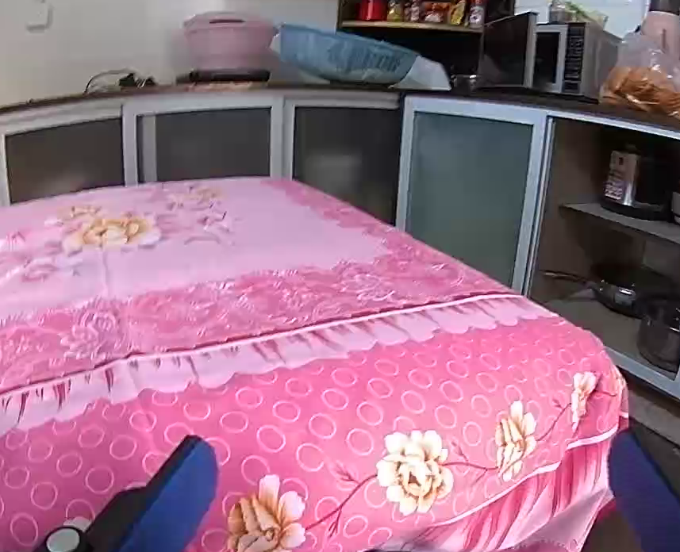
If I'm looking through this camera, how far away is the spot at (229,426)?
9.1 inches
At what distance from the camera does the spot at (566,124) appear?
46.1 inches
The spot at (119,316) or the spot at (578,213): which one is farther away from the camera?
The spot at (578,213)
The spot at (119,316) to the spot at (229,426), how far?
6.6 inches
Of the spot at (224,96) and the spot at (5,246), which sits deeper in the scene?
The spot at (224,96)
